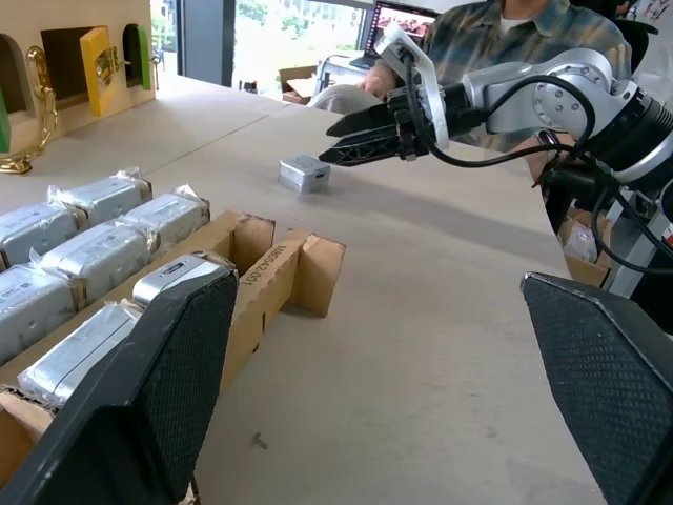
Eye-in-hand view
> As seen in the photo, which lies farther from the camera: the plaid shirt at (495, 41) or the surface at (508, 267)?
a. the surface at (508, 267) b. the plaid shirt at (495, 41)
b
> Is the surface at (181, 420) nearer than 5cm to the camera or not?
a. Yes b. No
b
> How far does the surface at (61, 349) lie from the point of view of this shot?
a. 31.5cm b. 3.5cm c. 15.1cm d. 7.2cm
c
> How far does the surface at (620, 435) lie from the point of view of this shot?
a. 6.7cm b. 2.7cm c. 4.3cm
a
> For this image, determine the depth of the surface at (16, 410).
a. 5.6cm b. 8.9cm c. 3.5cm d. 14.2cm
d
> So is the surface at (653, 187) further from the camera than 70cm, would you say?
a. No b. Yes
a
